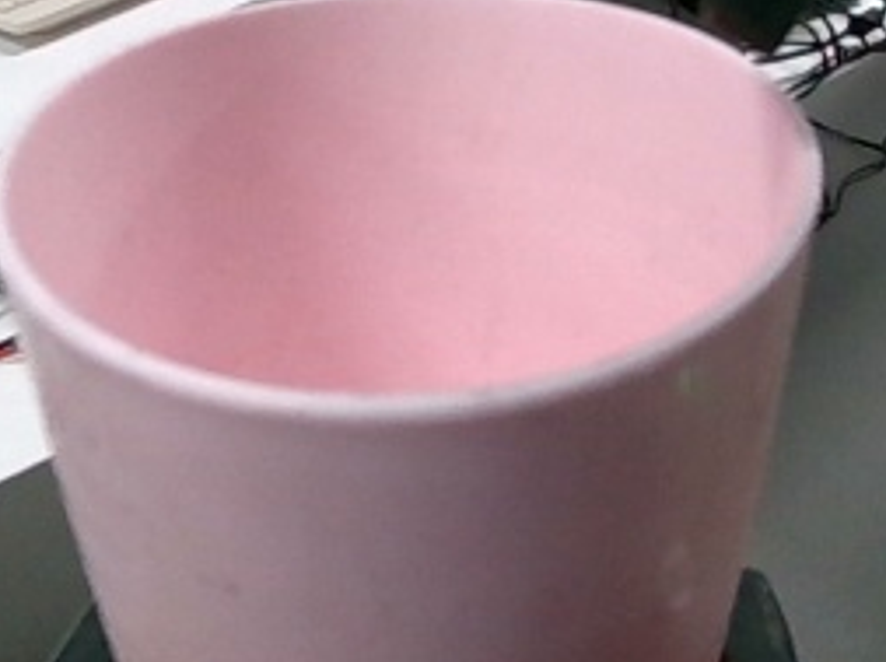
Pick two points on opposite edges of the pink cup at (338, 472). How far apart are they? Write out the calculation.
Real span ~ 5.8 cm
Edge pixels: (48, 414), (745, 554)
Apparent span = sqrt((745 - 48)**2 + (554 - 414)**2) = 711 px
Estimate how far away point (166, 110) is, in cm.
13.4
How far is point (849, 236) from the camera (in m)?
1.042
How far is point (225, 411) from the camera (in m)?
0.088
